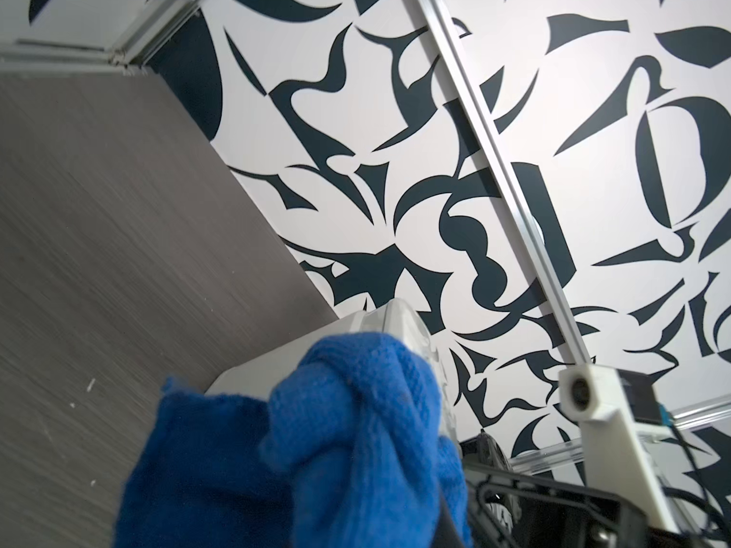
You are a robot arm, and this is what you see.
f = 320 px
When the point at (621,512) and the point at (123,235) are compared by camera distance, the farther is the point at (123,235).
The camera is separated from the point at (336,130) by 54 cm.
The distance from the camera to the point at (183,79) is 51 cm.
